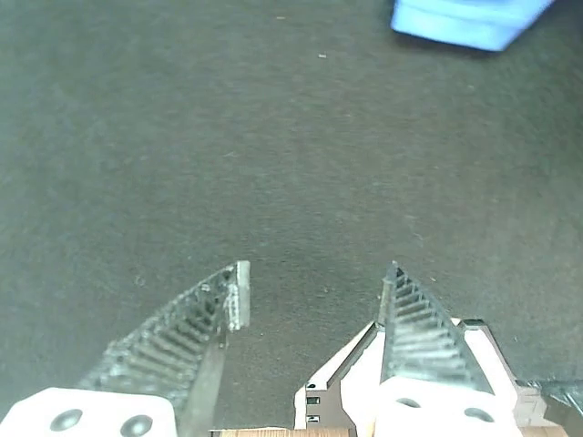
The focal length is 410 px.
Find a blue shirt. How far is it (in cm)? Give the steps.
Location: (465, 19)
Edges: (391, 25), (529, 25)
Span in the image = 529 - 391 = 138 px
Physical span ~ 6.4 cm
Distance from the camera = focal length * physical span / span in the image = 410 * 6.4 / 138 = 19.0 cm
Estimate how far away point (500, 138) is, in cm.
22.2
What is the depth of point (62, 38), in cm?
21.0
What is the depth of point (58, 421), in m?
0.071
